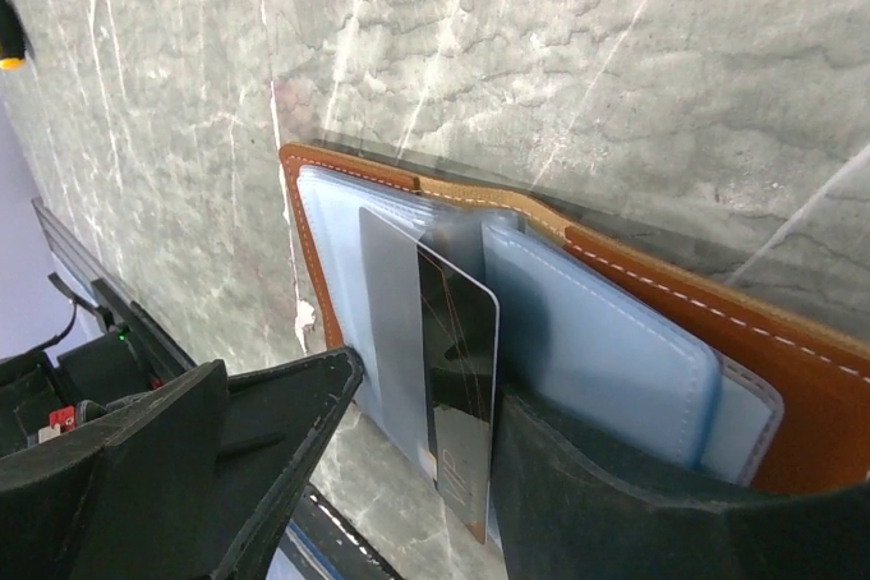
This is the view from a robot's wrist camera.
> If the hand sits mid-frame, which side of it, left or right, has less room to spare because of the yellow-and-black screwdriver at [5, 32]?
(A) right (B) left
B
> Which way should the wrist camera pan, right or left, to push the yellow-and-black screwdriver at [5, 32] out of the image soonest?
(A) left (B) right
B
